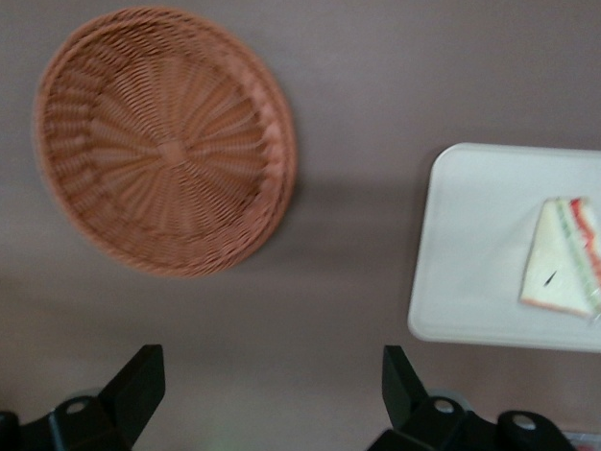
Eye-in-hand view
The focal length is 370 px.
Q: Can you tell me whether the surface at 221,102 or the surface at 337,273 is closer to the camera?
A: The surface at 221,102
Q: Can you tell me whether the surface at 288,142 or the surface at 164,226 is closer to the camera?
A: The surface at 288,142
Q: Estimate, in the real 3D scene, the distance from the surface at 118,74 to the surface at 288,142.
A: 21.6 cm
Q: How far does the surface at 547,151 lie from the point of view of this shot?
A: 44.2 cm
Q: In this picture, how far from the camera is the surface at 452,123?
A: 44.0 cm
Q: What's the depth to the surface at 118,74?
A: 43.2 cm
